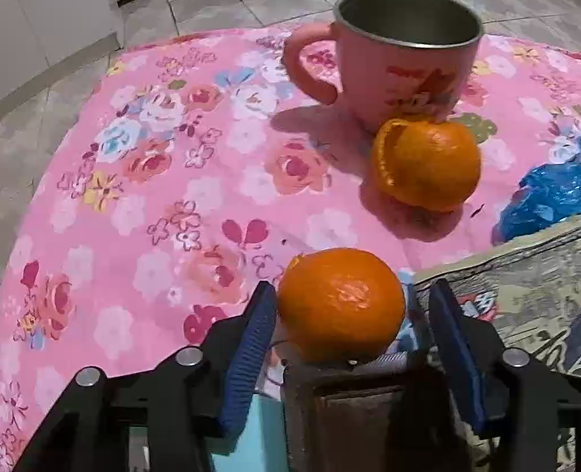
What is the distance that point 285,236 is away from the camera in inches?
6.84

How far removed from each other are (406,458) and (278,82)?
9.14 inches

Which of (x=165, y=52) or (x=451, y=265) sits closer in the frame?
(x=451, y=265)

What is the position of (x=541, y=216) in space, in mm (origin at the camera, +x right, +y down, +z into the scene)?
(113, -7, 134)

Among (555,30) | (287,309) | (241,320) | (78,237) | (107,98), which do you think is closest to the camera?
(241,320)

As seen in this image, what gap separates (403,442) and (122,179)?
0.205 metres

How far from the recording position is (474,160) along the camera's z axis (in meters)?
0.145

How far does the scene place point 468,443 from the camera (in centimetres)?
10.5

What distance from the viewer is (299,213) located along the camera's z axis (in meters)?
0.179

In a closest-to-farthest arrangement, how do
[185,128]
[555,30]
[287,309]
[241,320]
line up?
1. [241,320]
2. [287,309]
3. [185,128]
4. [555,30]

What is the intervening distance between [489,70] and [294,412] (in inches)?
10.18

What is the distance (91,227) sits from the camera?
0.190 metres

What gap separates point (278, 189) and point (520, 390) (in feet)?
0.496

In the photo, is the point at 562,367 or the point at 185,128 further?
the point at 185,128

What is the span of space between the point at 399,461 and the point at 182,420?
9.5 cm

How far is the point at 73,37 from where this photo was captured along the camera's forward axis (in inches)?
42.80

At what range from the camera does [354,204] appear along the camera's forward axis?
177mm

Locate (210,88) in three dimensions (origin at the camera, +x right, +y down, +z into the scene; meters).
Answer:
(-0.060, -0.104, 0.238)

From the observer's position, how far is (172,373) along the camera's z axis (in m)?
0.075

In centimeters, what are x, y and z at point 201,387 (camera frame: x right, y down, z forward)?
(-2.1, 3.4, 7.5)

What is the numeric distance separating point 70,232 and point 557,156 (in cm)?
30.6

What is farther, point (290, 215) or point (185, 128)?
point (185, 128)

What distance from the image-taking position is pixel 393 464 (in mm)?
114
